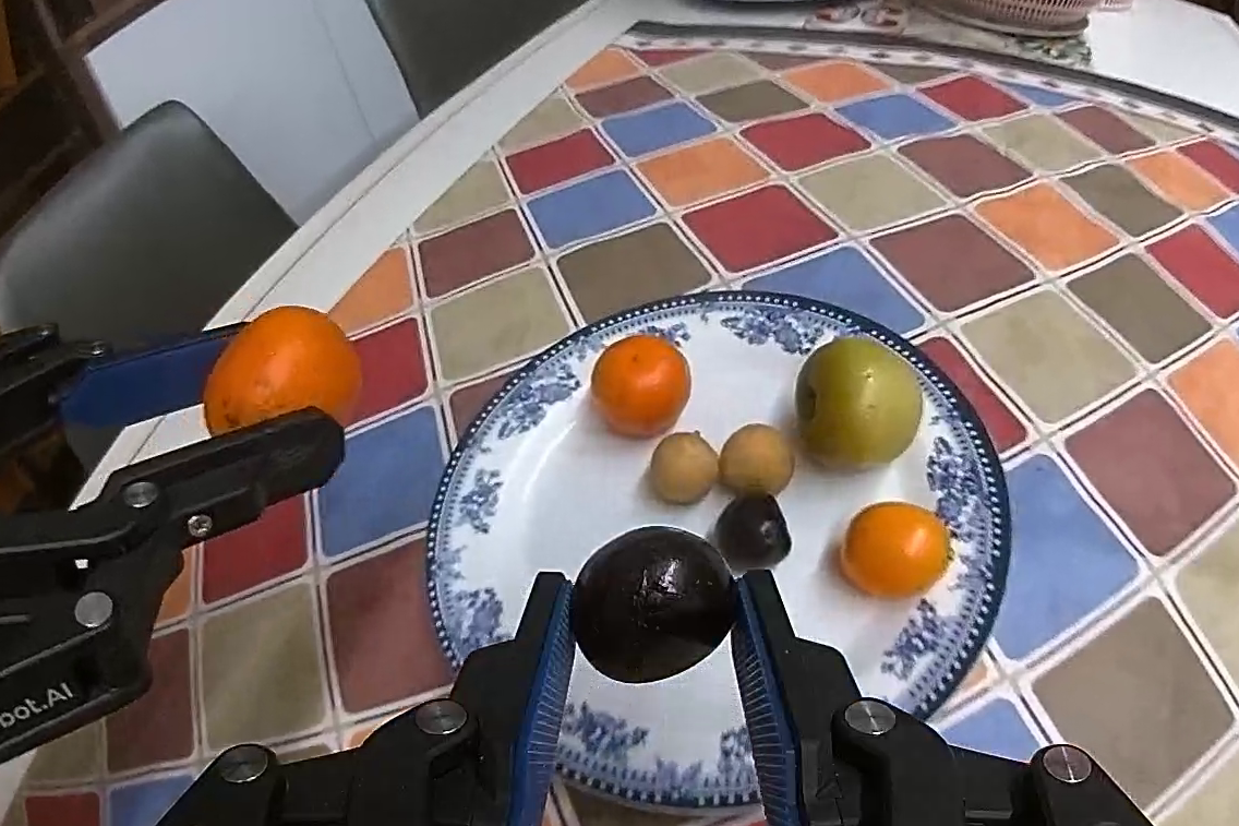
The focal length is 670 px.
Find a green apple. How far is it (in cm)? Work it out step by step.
Position in the image: (857, 394)
Edge pixels: (859, 337), (859, 466)
Apparent size = 466 - 337 = 129 px
Actual size ≈ 4.6 cm
Distance = focal length · actual size / apparent size = 670 · 4.6 / 129 = 23.9 cm
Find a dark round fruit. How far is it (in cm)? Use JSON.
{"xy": [651, 601], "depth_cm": 10.8}
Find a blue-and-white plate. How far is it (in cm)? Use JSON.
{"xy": [536, 488], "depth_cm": 26.9}
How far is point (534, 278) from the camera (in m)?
0.365
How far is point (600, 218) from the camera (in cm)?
39.1
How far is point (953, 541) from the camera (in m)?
0.216
